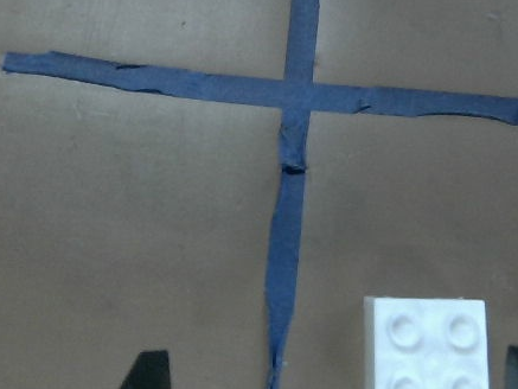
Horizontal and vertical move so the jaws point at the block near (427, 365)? Right: 0.026 m, up: 0.002 m
